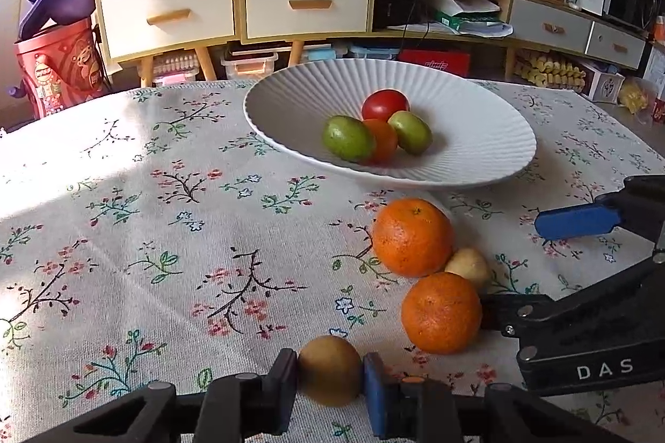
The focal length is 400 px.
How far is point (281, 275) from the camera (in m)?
0.205
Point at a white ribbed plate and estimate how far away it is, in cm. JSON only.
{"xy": [482, 139], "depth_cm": 27.5}
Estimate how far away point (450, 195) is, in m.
0.262
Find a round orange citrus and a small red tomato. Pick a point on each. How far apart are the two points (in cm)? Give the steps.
Round orange citrus: at (441, 312), depth ≈ 16.6 cm
Small red tomato: at (384, 103), depth ≈ 28.9 cm
Difference across the image ≈ 14.6 cm
Depth difference = 28.9 - 16.6 = 12.3 cm
Straight-line distance = √(difference across the image² + depth difference²) = √(14.6² + 12.3²) = 19.1 cm
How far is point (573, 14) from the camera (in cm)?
113.3
